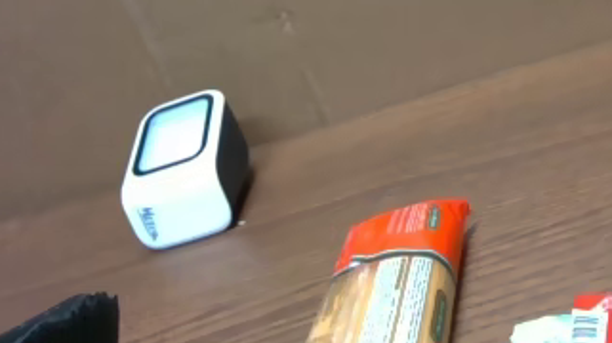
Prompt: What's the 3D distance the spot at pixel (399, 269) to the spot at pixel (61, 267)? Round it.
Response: approx. 15 in

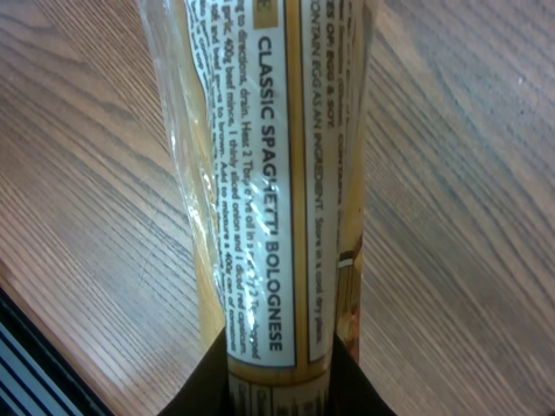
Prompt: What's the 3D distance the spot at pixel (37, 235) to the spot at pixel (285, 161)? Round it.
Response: approx. 13 in

